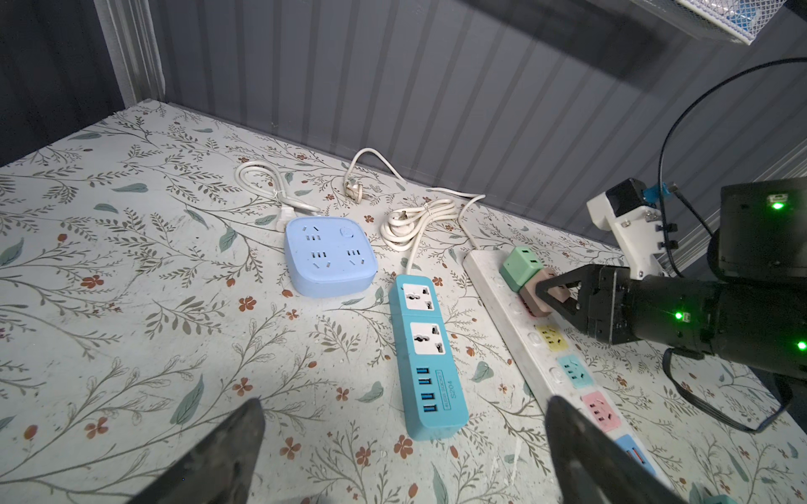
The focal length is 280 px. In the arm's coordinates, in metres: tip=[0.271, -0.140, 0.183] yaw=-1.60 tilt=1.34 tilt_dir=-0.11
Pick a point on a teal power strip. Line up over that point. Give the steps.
Teal power strip: at (435, 408)
Where the gripper would land: below the picture
Error right in the picture: about 0.078 m
Error up in the picture: about 0.066 m
Picture right, in the arm's axes = (cos(yaw), sin(yaw)) = (cos(-1.60), sin(-1.60)) = (-0.029, -1.000)
Picture up, in the arm's axes = (-sin(yaw), cos(yaw)) = (1.000, -0.029)
Move = error right * picture right + error up * picture up = 0.078 * (-0.029, -1.000) + 0.066 * (1.000, -0.029) = (0.064, -0.080) m
New position = tip + move = (0.271, -0.140) + (0.064, -0.080) = (0.335, -0.220) m
Length of the move = sqrt(0.064^2 + (-0.080)^2) = 0.102 m
Lined up already (within 0.02 m)? 0.102 >= 0.02, so no
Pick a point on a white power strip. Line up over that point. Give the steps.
White power strip: at (534, 338)
Where the gripper would land: below the picture
Error right in the picture: about 0.213 m
Error up in the picture: about 0.154 m
Picture right, in the arm's axes = (cos(yaw), sin(yaw)) = (cos(-1.60), sin(-1.60)) = (-0.029, -1.000)
Picture up, in the arm's axes = (-sin(yaw), cos(yaw)) = (1.000, -0.029)
Move = error right * picture right + error up * picture up = 0.213 * (-0.029, -1.000) + 0.154 * (1.000, -0.029) = (0.148, -0.217) m
New position = tip + move = (0.271, -0.140) + (0.148, -0.217) = (0.419, -0.357) m
Length of the move = sqrt(0.148^2 + (-0.217)^2) = 0.263 m
Lined up already (within 0.02 m)? 0.263 >= 0.02, so no
